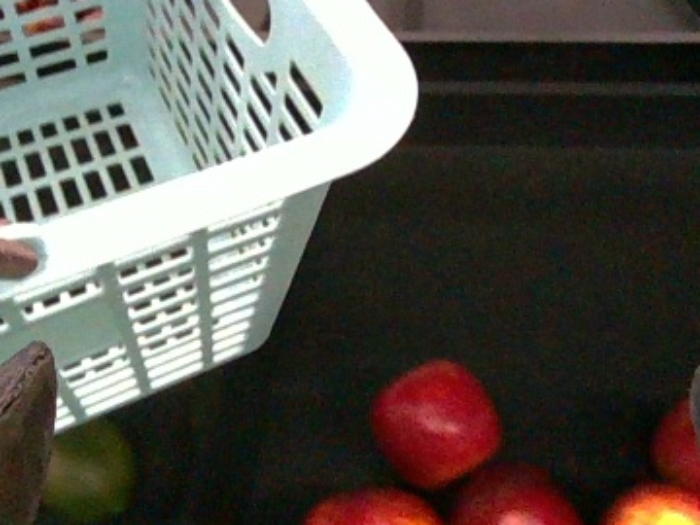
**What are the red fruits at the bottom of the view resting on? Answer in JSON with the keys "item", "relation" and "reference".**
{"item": "red fruits", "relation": "on", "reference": "dark surface"}

**How far is the basket at column 269, row 57 from where the picture was taken?**
About 28.7 centimeters

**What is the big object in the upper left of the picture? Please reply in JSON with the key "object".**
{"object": "pale plastic basket with slotted sides"}

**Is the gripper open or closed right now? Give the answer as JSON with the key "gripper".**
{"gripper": "open"}

**Who's closer to the camera, point column 203, row 294 or point column 24, row 94?**
Point column 203, row 294

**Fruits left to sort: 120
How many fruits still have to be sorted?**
120 fruits

